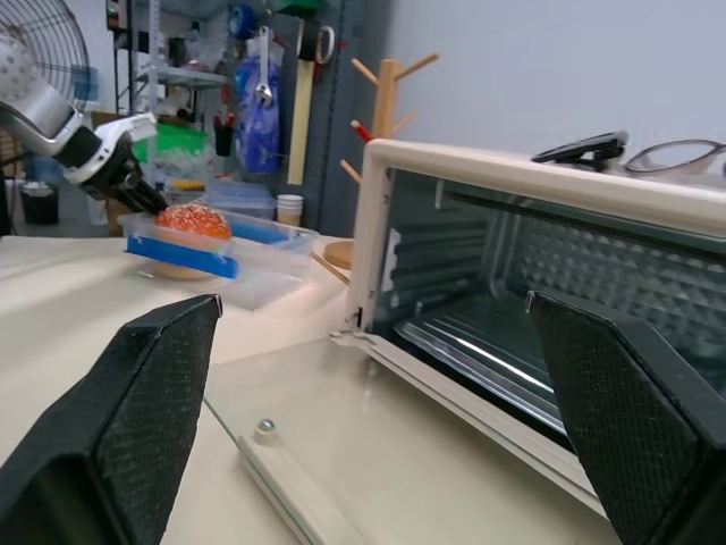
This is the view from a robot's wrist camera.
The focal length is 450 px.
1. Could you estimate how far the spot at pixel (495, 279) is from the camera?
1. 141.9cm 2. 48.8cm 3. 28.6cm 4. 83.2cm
2. 48.8cm
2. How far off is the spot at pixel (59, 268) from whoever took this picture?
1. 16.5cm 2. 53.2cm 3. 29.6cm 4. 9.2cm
2. 53.2cm
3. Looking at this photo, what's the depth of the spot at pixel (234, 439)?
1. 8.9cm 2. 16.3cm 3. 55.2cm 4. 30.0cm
4. 30.0cm
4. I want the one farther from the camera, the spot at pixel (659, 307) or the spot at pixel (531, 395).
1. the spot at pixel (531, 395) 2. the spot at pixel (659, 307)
2. the spot at pixel (659, 307)
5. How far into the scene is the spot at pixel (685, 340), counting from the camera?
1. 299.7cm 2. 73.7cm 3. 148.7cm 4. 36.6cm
4. 36.6cm
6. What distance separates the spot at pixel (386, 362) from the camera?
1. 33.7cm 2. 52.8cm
1. 33.7cm
